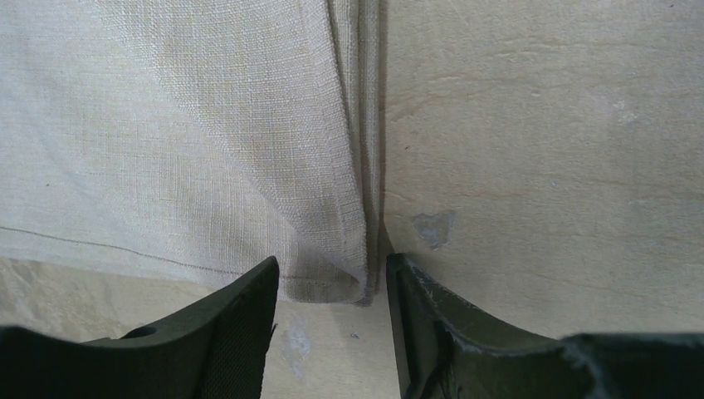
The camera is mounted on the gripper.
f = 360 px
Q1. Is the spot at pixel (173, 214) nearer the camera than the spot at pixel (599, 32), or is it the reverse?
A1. the spot at pixel (599, 32)

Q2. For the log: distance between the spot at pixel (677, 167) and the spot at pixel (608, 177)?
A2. approximately 2.0 cm

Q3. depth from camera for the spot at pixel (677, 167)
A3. approximately 11.8 cm

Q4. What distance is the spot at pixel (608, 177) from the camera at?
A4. approximately 12.3 cm

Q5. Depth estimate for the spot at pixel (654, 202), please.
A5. approximately 12.2 cm

